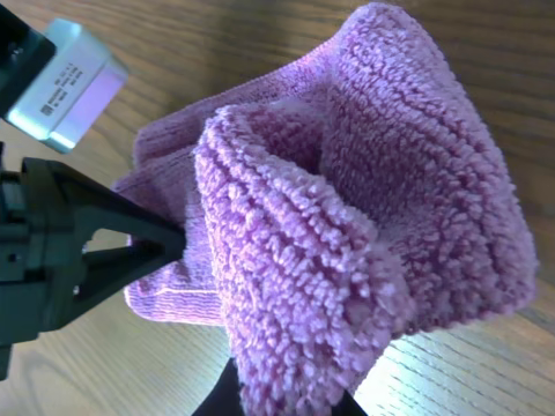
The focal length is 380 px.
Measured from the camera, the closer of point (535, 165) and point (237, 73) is point (535, 165).
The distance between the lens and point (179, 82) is 22.2 centimetres.
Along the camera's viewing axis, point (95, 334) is 27.7 centimetres out.
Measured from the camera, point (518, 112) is 13.3 centimetres away.
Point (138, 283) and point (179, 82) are 12.0 centimetres apart.
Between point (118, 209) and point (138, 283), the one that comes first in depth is point (118, 209).
